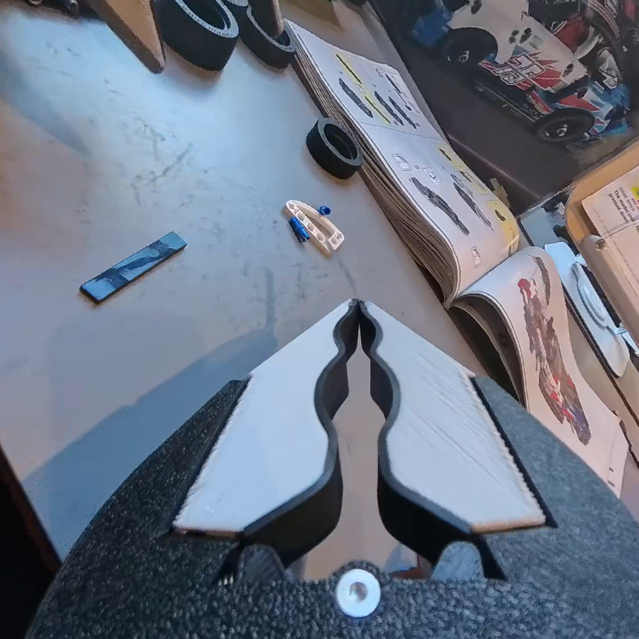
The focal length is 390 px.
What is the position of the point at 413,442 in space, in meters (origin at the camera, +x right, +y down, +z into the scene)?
(0.019, 0.025, 0.076)

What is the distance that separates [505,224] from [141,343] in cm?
37.1

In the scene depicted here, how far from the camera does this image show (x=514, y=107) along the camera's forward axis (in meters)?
0.434

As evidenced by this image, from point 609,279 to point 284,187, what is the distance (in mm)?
429

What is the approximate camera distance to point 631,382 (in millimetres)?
548

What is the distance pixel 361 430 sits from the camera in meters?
0.196

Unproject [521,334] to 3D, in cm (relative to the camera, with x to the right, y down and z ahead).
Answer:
(15.7, 1.3, 28.4)

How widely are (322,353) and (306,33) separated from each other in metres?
0.335

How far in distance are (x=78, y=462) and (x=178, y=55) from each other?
0.231 metres

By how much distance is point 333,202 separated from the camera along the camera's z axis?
27.6 centimetres

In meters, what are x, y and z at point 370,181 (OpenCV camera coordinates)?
(0.043, -0.107, 0.310)

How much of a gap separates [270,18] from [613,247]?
0.474 meters

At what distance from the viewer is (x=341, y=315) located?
12.4cm

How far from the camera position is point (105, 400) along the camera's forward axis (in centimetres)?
13.8

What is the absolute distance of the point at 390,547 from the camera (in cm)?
17.3

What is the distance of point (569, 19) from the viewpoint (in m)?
0.384

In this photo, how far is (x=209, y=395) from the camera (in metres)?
0.159
